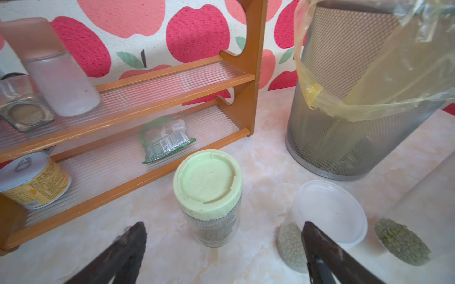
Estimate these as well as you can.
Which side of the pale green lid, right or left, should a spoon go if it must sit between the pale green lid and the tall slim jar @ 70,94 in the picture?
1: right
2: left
2

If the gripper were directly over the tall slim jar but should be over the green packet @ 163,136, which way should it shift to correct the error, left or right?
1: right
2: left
1

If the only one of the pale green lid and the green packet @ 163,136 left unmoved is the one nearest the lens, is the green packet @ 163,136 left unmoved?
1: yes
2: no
2

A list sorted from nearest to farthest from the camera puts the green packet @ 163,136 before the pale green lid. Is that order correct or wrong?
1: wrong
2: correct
1

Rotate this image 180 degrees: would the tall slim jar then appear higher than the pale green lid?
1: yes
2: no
2

